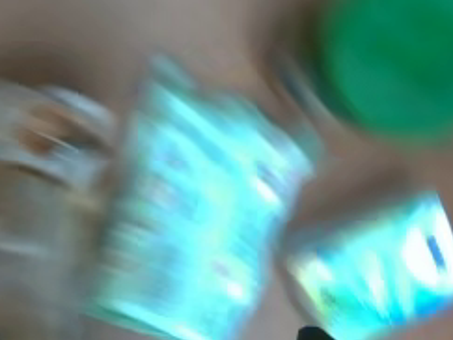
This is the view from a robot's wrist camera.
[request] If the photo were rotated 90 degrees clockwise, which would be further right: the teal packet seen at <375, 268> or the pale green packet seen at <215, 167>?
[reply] the pale green packet
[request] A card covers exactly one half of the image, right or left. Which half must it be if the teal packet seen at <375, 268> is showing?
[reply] left
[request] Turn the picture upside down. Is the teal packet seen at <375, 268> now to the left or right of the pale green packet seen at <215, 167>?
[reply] left
